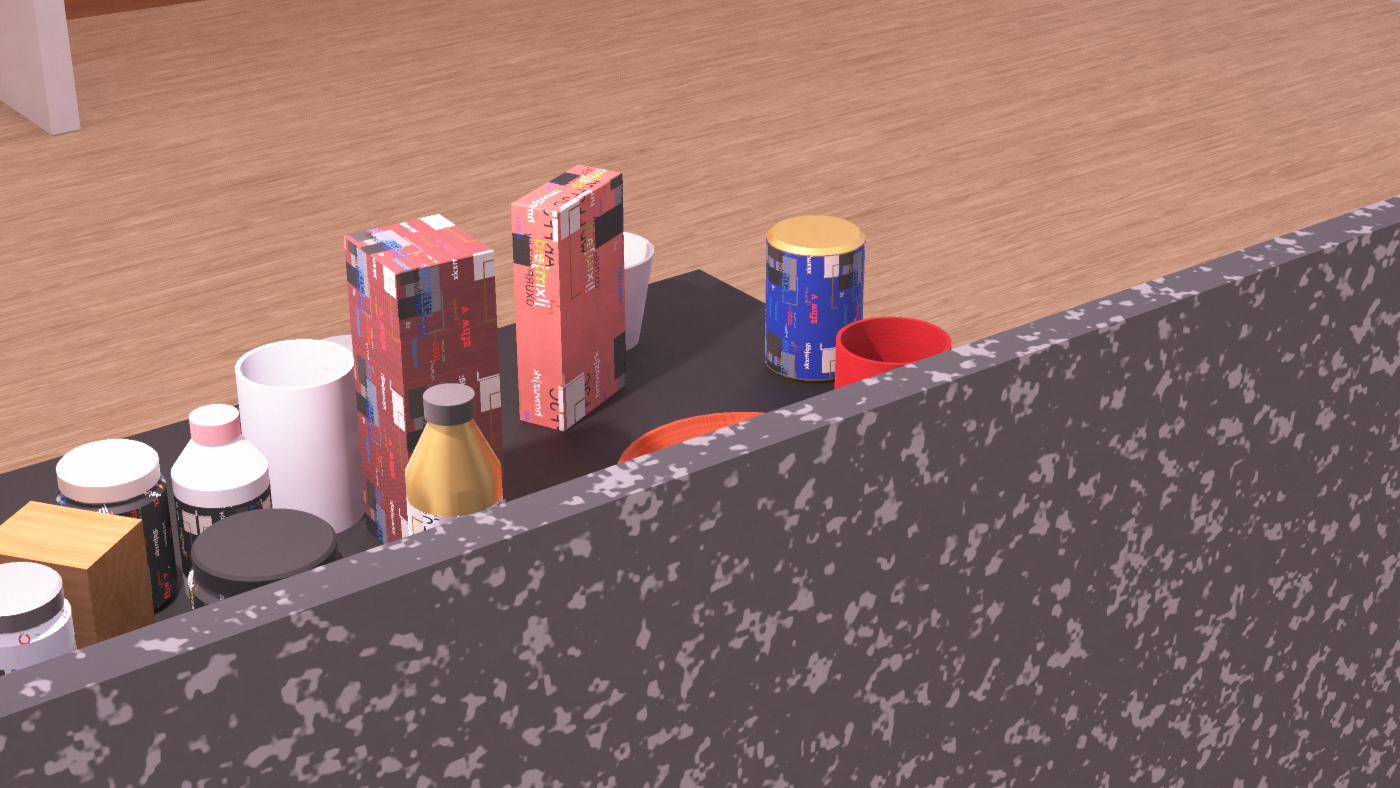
Which is further off, the spot at column 340, row 73 or the can @ column 811, row 293? Answer: spot at column 340, row 73
Which one is more in the foreground, the spot at column 636, row 146 or the mug @ column 305, row 426? Answer: mug @ column 305, row 426
At what distance from the camera does the spot at column 339, row 386 appear in m? Answer: 1.44
Give me the direct distance from the can @ column 811, row 293 to the box @ column 569, row 295. [m] Answer: 0.19
